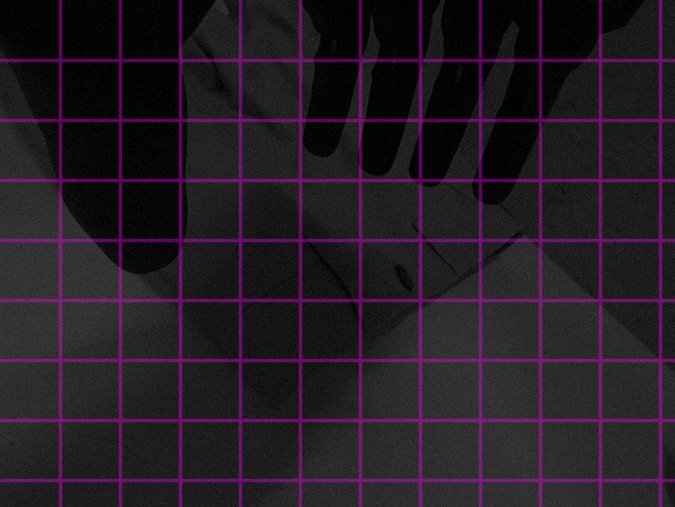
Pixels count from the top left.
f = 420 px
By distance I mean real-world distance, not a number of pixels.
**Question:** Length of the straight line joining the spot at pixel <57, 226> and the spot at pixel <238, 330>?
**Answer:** Roughly 3.6 inches

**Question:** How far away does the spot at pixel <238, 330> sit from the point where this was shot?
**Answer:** Roughly 7.4 inches

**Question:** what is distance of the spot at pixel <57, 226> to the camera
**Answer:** Roughly 7.1 inches

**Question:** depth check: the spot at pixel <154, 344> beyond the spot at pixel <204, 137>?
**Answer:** Nope

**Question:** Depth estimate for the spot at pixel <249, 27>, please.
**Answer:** Roughly 14.7 inches

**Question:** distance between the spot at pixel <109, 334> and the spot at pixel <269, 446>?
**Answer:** Roughly 3.0 inches

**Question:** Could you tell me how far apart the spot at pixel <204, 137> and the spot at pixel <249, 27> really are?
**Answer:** Roughly 6.4 inches

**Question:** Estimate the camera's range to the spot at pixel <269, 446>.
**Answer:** Roughly 6.4 inches

